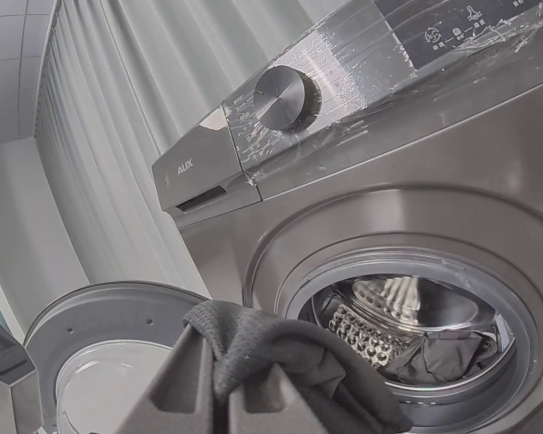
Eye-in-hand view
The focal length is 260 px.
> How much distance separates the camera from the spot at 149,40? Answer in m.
Seen from the camera, the spot at 149,40 lies at a depth of 0.909 metres.
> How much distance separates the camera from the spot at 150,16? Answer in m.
The spot at 150,16 sits 0.856 metres from the camera.
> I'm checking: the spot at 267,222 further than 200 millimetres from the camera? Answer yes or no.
yes
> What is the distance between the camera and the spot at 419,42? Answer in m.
The estimated depth of the spot at 419,42 from the camera is 0.147 metres.
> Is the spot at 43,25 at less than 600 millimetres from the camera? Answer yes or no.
no
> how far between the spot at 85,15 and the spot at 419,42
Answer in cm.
The spot at 85,15 and the spot at 419,42 sit about 207.5 centimetres from each other.
